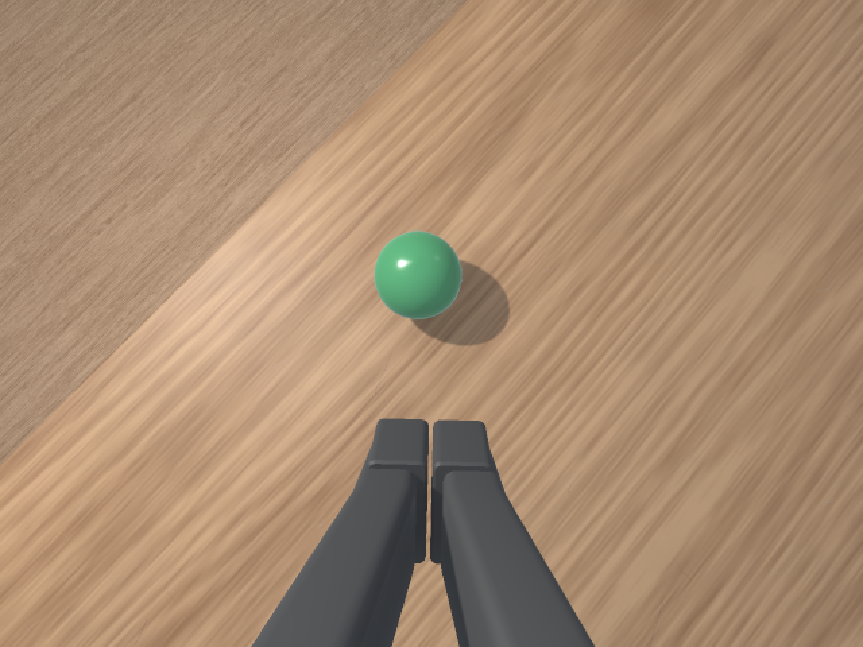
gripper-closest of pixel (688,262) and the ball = ball
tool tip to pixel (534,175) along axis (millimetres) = 355
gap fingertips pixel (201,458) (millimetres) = 347
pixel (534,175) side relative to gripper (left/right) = right
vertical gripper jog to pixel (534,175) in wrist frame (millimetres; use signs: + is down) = -50
